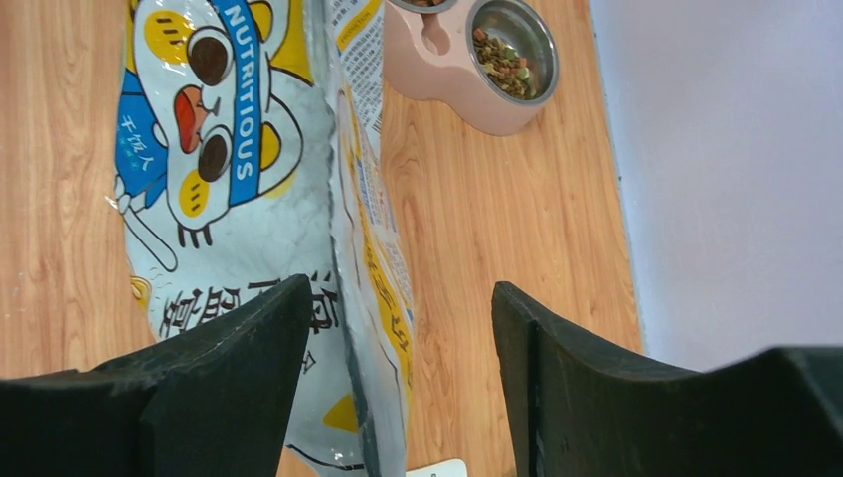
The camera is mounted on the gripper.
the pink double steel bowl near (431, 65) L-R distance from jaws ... right by 2.0 centimetres
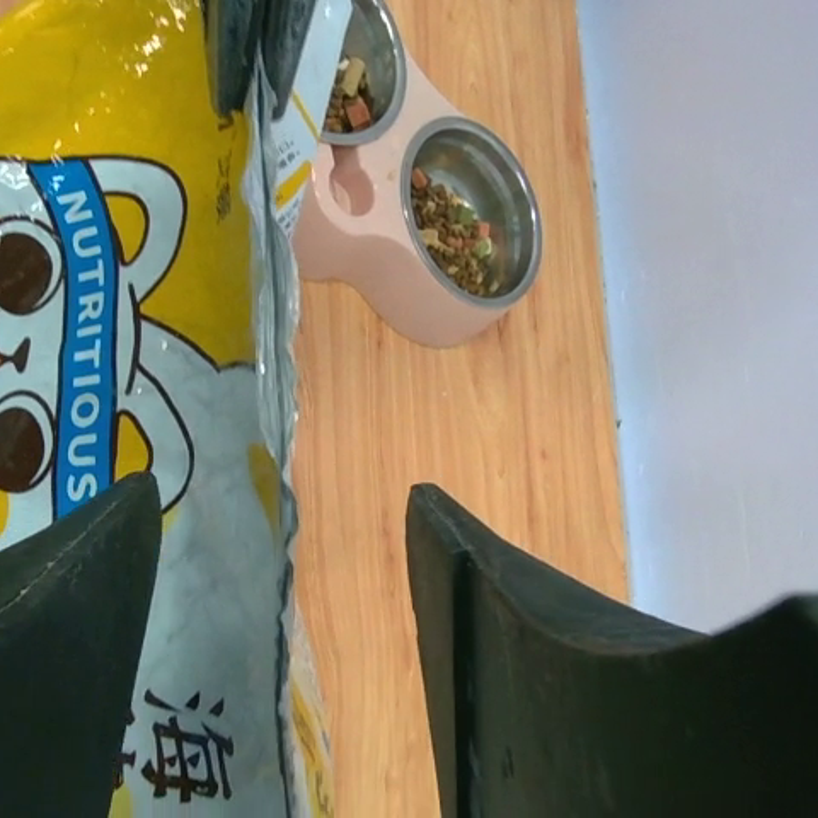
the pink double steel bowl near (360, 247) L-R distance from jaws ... right by 3.6 centimetres
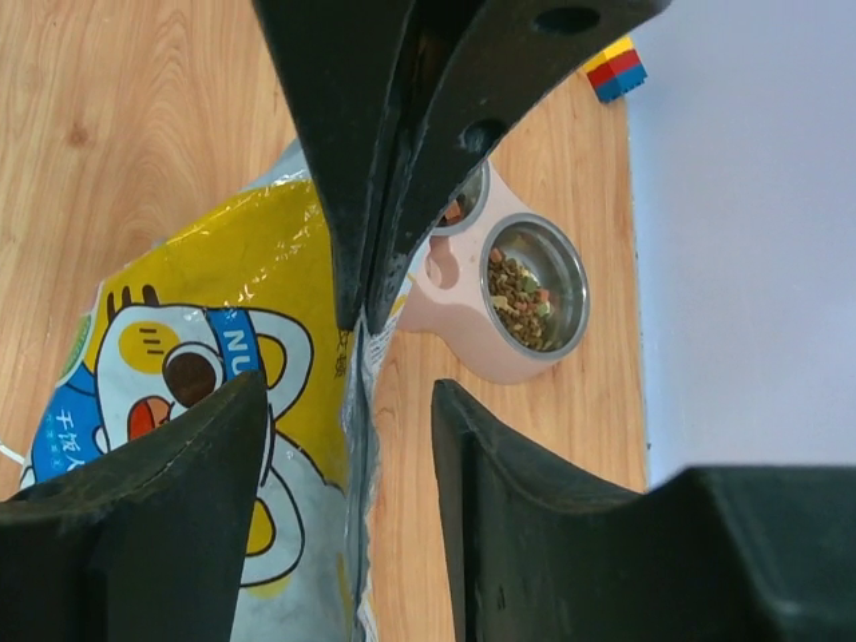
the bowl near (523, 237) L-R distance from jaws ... right by 14.9 centimetres
